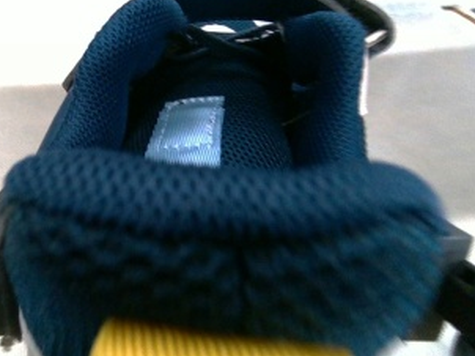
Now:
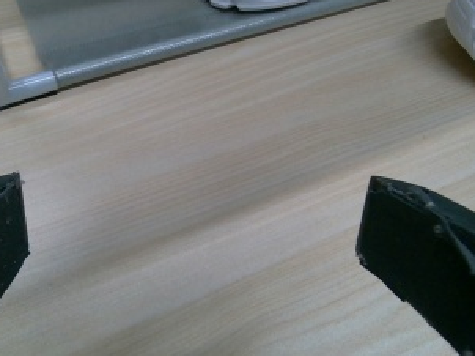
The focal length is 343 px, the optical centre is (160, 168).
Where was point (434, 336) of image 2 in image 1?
out of view
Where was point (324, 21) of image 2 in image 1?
out of view
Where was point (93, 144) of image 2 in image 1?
out of view
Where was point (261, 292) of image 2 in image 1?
out of view
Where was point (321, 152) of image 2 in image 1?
out of view
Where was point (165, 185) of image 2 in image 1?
out of view
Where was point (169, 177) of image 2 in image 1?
out of view
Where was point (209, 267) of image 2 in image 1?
out of view
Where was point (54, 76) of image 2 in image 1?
out of view
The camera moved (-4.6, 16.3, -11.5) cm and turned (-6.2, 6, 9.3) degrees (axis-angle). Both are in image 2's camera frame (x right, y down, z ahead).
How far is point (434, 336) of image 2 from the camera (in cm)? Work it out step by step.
Same point in image 1: out of view, so can't triangulate
Estimated depth ≈ 13.0 cm
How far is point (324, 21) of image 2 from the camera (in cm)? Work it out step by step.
Same point in image 1: out of view, so can't triangulate
Estimated depth ≈ 24.1 cm
